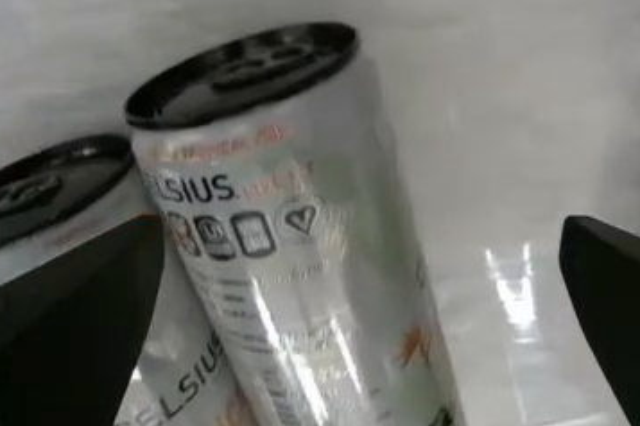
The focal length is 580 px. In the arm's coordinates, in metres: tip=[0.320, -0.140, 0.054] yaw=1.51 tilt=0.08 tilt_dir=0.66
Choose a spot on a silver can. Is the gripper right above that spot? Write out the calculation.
Silver can: at (291, 256)
Going straight down, the gripper lands at: (352, 216)
Gap right in the picture ≈ -0.013 m
Gap up in the picture ≈ -0.008 m
Picture right, in the arm's axes = (cos(yaw), sin(yaw)) = (cos(1.51), sin(1.51)) = (0.061, 0.998)
Picture up, in the arm's axes = (-sin(yaw), cos(yaw)) = (-0.998, 0.061)
Move = gap right × picture right + gap up × picture up = -0.013 × (0.061, 0.998) + (-0.008) × (-0.998, 0.061) = (0.007, -0.013) m
Goal = tip + move = (0.320, -0.140) + (0.007, -0.013) = (0.327, -0.153) m
Distance to move = √(0.007² + (-0.013)²) = 0.015 m
Lined up (within 0.02 m)? 0.015 < 0.02, so yes
